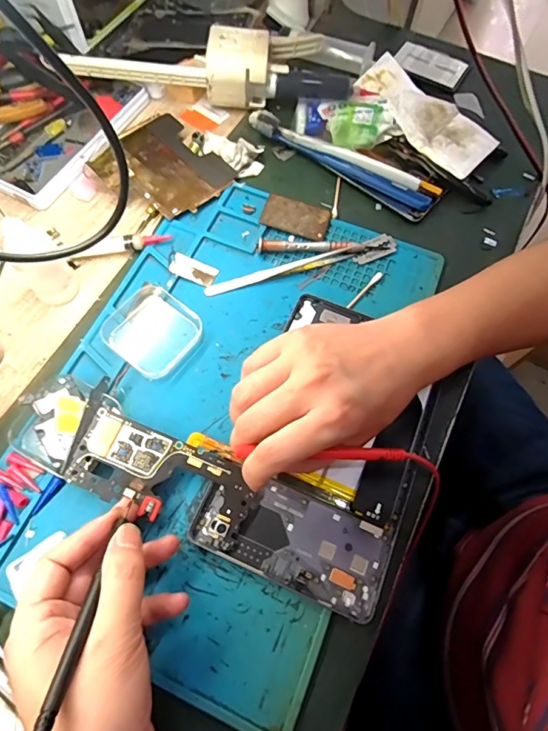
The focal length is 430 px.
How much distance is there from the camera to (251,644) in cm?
26.9

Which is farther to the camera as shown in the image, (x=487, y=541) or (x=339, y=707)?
(x=487, y=541)

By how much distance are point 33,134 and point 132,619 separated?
0.453 metres

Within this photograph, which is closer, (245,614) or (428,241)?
(245,614)

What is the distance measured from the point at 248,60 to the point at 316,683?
511 mm

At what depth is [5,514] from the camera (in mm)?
292

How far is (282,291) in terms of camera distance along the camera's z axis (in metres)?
0.371

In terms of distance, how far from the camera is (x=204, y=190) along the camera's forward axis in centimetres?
40.7

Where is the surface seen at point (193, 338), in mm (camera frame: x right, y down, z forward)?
(-65, -22, 352)

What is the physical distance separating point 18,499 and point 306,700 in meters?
0.223

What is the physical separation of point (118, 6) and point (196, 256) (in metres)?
0.375

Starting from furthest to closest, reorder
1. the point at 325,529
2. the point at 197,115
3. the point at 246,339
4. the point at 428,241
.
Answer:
the point at 197,115
the point at 428,241
the point at 246,339
the point at 325,529

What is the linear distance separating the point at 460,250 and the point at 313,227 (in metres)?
0.137

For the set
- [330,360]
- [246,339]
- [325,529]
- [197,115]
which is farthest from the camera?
[197,115]

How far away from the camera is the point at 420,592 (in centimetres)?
47.2

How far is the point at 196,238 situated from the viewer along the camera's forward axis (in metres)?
0.389

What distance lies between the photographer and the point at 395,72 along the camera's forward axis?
461mm

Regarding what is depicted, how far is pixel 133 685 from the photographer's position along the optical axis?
8.11 inches

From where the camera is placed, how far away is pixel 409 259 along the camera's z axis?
15.38 inches

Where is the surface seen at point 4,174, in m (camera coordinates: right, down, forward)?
(-0.260, -0.184, 0.419)

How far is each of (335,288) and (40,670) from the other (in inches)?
12.44

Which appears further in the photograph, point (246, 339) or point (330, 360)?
point (246, 339)

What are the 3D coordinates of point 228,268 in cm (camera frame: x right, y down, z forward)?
(-4.0, -8.5, 38.1)
